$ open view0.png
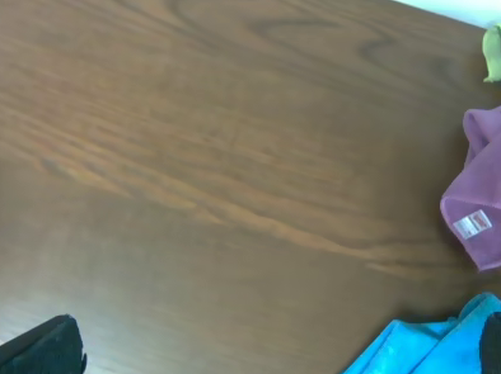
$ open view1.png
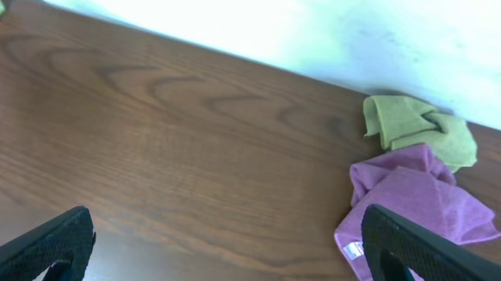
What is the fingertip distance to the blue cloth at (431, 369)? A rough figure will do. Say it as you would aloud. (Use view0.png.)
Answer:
three hundred five millimetres
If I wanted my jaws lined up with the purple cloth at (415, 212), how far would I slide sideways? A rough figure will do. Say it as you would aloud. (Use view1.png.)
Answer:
two hundred seventy-four millimetres to the right
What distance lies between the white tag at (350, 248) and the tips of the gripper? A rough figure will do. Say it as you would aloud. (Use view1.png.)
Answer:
four hundred fifteen millimetres
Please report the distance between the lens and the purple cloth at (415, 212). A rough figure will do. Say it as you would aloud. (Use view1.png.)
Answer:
three hundred ninety-six millimetres
